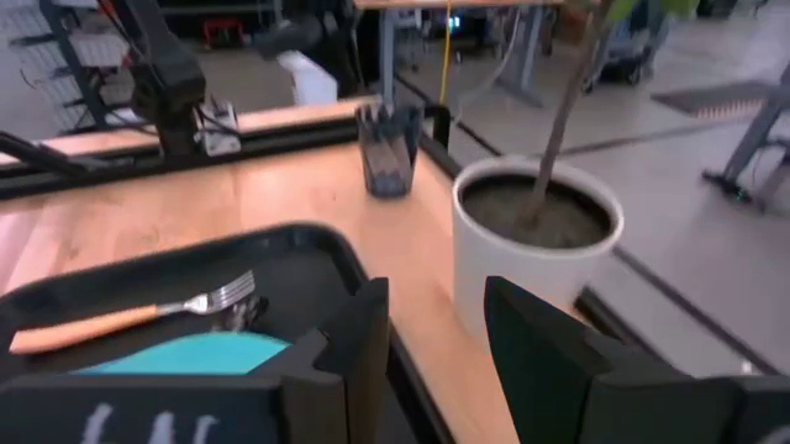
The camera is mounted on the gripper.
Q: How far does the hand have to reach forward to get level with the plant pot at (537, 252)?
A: 0.144 meters
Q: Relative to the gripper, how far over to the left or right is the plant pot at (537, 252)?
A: 0.082 meters to the right
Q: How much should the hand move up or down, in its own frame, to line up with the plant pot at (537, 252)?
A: 0.054 meters down
